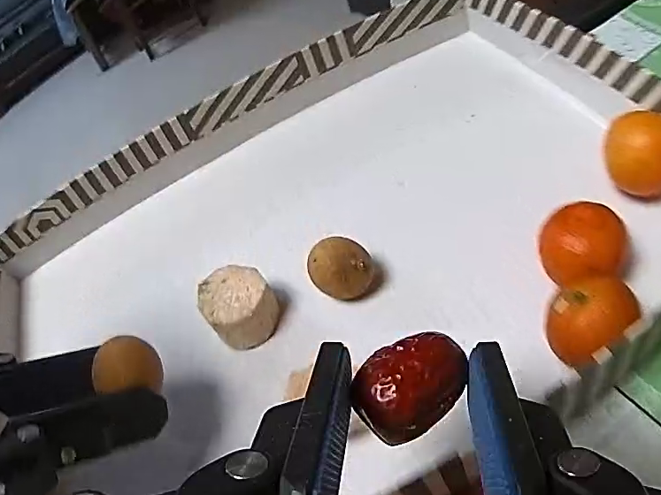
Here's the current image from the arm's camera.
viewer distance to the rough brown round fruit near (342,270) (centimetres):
20.2
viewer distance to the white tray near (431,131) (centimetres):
27.1
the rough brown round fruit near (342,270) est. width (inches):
1.1
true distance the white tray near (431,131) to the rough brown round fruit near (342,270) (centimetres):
10.1
